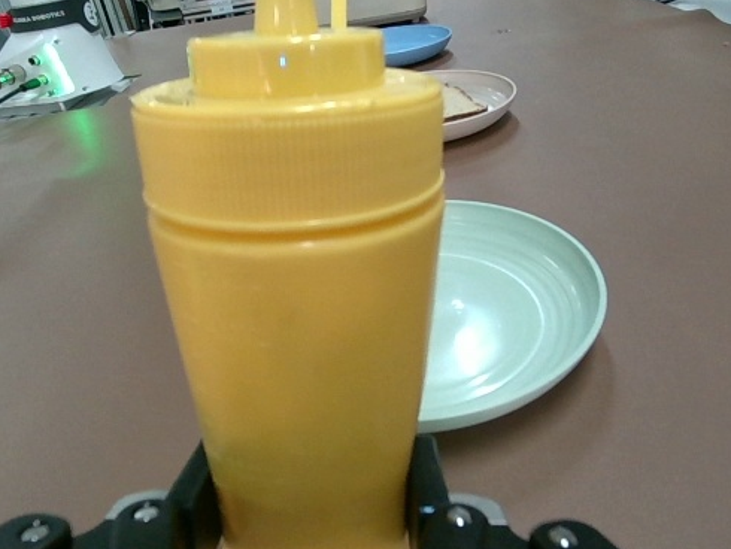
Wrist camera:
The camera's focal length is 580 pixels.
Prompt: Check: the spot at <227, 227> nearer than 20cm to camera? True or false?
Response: true

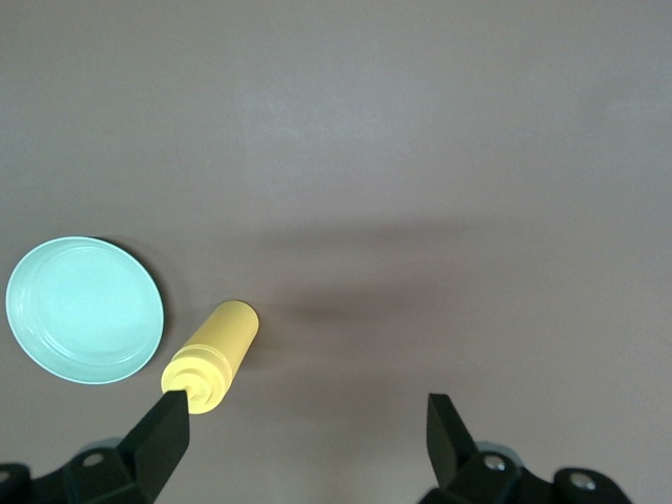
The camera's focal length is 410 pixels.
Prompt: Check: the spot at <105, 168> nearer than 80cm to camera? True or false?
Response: true

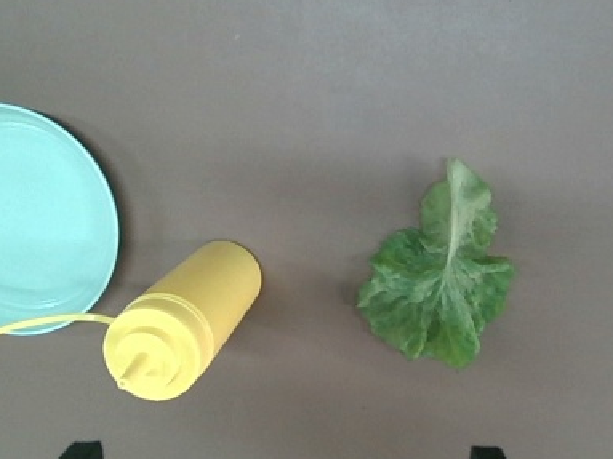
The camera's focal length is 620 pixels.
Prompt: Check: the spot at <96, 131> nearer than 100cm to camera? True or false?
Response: true

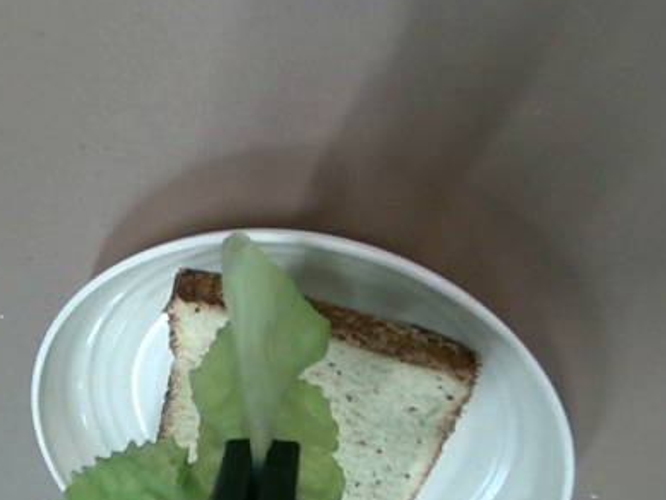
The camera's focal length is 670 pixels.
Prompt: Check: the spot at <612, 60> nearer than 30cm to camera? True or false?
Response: true

